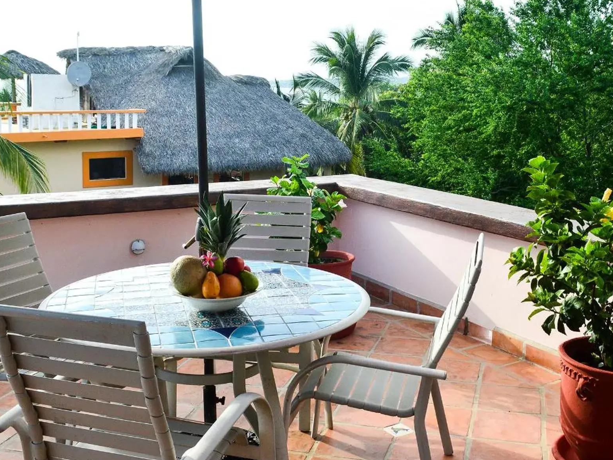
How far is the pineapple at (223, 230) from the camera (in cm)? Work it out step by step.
Endpoints: (221, 194), (221, 257)
Real size ≈ 20.4 cm
Size in pixels = 257 − 194 = 63 px
Focal length ≈ 710 px
Depth = focal length × real size ÷ size in pixels = 710 × 20.4 ÷ 63 = 229.9 cm
